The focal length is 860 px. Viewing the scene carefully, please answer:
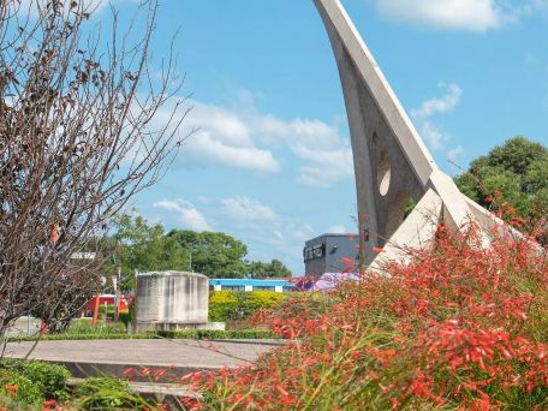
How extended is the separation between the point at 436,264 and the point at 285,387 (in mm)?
2412

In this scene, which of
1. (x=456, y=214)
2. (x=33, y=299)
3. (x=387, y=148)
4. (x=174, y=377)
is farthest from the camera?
(x=387, y=148)

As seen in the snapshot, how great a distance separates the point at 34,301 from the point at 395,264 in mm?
2466

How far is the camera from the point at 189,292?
83.0 ft

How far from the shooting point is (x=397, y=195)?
59.2ft

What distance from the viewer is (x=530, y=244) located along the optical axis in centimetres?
602

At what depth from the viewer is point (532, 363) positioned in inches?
149

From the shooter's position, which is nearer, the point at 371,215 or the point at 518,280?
the point at 518,280

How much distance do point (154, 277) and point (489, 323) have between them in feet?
72.2

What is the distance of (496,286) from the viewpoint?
4666mm

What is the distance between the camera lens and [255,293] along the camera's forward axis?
37.5 meters

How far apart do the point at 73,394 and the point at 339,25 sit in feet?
42.2

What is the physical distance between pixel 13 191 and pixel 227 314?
2880 cm

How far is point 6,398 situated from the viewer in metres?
6.17

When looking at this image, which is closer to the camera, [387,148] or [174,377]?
[174,377]

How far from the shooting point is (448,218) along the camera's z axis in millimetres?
13792

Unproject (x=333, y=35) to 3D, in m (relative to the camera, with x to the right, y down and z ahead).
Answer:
(1.41, -4.01, 20.44)

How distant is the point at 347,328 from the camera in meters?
3.46

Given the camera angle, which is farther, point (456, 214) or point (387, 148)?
point (387, 148)

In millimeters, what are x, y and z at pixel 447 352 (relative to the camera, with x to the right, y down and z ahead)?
(517, 438, 2540)

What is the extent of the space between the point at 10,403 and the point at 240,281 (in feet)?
238

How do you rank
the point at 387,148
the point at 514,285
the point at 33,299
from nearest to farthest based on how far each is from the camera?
the point at 514,285
the point at 33,299
the point at 387,148

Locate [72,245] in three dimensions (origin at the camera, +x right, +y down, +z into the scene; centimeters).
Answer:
(-129, 26, 556)
